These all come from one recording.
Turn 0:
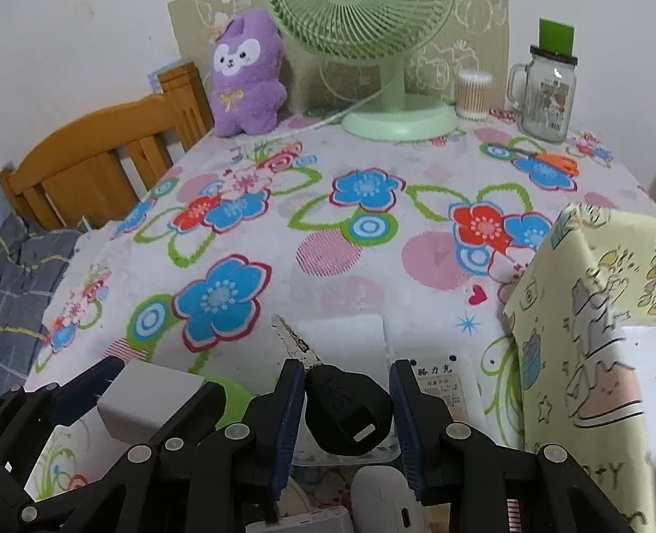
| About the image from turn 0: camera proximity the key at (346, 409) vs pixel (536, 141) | the key at (346, 409) |
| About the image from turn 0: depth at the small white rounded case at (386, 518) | 9.8 cm |
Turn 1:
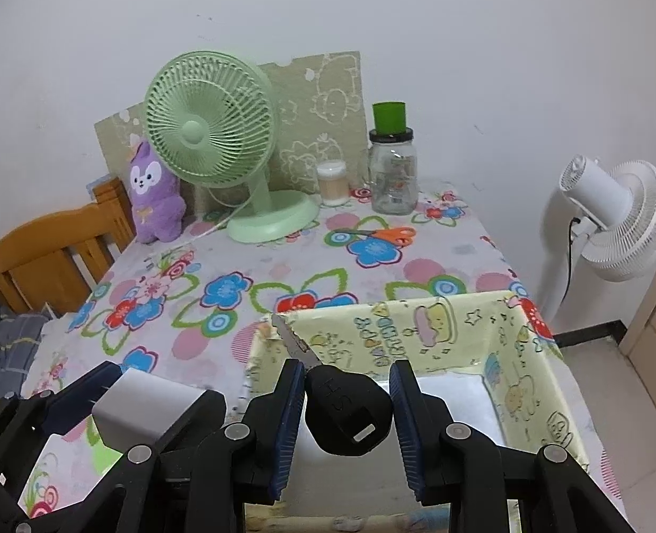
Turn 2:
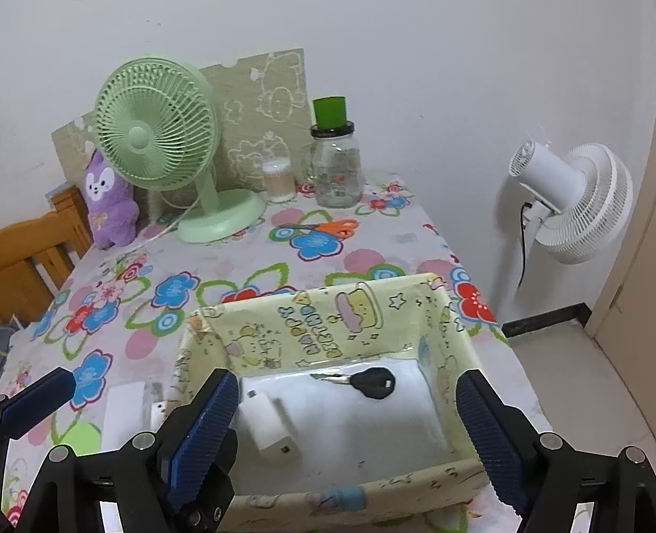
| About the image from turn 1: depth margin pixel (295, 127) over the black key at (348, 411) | 50.2 cm |
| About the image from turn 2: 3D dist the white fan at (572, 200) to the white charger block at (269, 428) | 67.3 cm |
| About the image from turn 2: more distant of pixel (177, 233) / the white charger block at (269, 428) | pixel (177, 233) |
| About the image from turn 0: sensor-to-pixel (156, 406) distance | 11.7 cm |
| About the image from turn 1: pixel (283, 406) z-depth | 8.8 cm |
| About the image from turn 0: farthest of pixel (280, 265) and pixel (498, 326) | pixel (280, 265) |
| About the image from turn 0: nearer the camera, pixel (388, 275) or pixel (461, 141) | pixel (388, 275) |
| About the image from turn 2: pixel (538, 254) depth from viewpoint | 88.7 cm |
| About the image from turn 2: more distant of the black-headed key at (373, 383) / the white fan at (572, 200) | the white fan |
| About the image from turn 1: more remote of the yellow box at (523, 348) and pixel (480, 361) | pixel (480, 361) |
